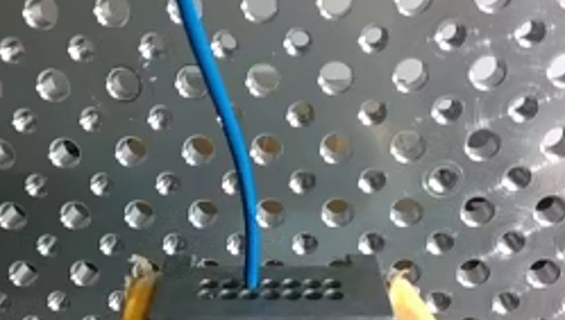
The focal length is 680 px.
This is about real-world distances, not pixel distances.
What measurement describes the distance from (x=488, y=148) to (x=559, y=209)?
0.029 meters

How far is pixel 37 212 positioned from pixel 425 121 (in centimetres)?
11.9

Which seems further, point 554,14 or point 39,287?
point 39,287

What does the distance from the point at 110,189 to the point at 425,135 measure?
0.309 ft

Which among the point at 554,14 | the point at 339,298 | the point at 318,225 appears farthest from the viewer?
the point at 318,225

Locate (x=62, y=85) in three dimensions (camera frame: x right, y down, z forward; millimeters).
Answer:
(-63, -21, 195)

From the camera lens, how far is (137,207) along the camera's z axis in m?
0.209

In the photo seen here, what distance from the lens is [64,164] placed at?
0.666 feet

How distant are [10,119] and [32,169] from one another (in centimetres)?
1.6

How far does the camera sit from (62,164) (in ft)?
0.666

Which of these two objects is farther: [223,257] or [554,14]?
[223,257]

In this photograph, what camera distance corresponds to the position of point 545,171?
19.6 cm

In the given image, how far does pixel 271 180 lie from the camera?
201 millimetres

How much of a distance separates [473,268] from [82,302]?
0.408 feet

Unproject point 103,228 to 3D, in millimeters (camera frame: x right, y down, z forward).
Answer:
(-55, 21, 208)

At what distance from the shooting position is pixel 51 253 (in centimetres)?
21.3

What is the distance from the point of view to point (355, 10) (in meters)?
0.185

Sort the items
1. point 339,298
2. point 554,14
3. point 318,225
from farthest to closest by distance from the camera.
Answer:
point 318,225 → point 554,14 → point 339,298

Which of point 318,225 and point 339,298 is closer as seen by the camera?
point 339,298

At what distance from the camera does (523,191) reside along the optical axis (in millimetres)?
198

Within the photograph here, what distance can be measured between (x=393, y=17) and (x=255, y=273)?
92 mm

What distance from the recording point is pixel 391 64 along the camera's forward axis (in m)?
0.188

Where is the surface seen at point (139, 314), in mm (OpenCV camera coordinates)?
(-26, 28, 121)
